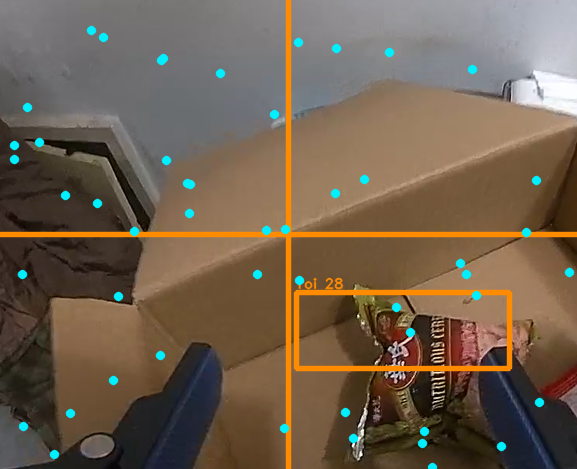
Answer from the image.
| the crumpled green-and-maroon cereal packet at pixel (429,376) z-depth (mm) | 177 |
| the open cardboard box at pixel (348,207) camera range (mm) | 196 |
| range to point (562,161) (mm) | 218 |
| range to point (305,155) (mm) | 287 |
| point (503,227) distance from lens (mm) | 245 |
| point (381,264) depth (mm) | 230 |
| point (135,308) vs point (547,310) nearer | point (135,308) |
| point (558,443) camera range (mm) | 70 |
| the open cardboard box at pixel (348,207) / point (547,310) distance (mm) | 134 |
